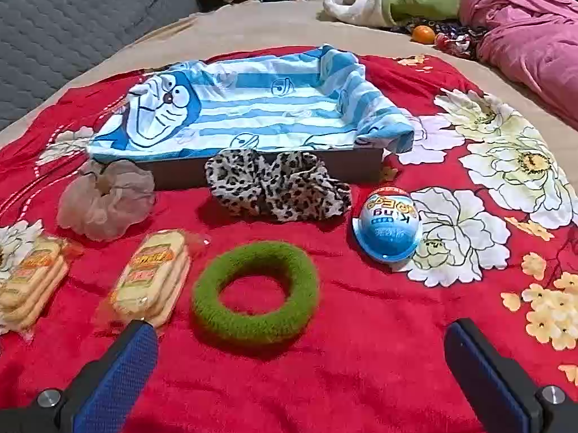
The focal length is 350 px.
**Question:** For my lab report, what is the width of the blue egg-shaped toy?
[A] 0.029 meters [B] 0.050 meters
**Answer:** [B]

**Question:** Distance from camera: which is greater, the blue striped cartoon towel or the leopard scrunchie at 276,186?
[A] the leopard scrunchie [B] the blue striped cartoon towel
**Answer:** [B]

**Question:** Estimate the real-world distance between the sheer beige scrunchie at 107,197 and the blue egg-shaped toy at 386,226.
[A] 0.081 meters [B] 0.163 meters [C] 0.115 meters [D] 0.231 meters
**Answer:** [D]

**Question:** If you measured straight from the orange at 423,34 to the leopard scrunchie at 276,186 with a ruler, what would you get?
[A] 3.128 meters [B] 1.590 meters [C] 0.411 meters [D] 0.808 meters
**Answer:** [D]

